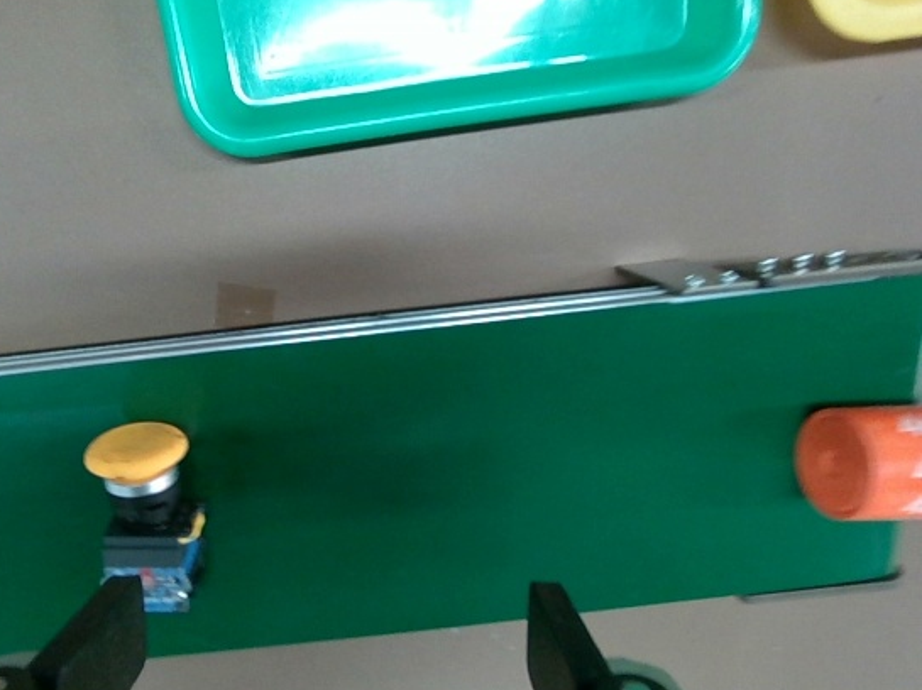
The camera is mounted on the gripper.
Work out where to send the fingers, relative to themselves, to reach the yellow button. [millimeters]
Left by 88 mm, up by 11 mm, forward by 99 mm.

